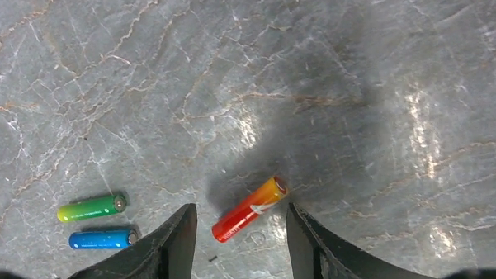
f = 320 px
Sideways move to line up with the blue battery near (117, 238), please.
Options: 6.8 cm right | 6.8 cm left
6.8 cm left
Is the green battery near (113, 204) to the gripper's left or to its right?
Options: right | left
left
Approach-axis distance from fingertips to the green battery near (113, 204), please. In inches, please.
0.6 in
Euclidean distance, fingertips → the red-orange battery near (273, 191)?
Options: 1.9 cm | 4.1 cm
1.9 cm
